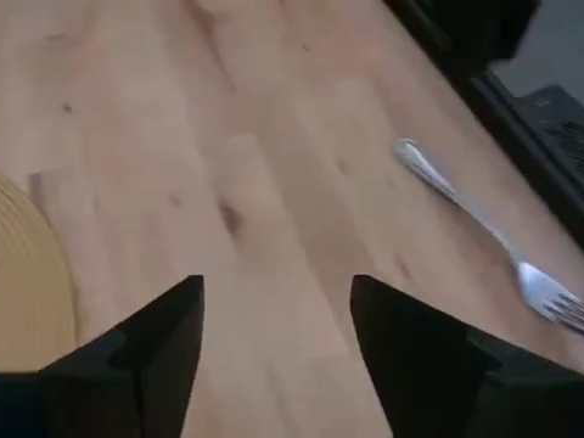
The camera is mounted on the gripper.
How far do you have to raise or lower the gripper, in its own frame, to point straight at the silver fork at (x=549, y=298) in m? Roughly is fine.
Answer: Down 0.08 m
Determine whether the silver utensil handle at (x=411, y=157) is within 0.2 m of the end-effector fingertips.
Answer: No
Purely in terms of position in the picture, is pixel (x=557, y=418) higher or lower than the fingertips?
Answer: Lower
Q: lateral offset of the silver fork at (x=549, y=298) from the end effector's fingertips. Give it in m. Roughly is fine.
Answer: Right 0.19 m
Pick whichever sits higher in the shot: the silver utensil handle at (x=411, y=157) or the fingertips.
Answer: The silver utensil handle at (x=411, y=157)
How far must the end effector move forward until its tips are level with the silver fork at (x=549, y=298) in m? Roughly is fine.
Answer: 0.13 m
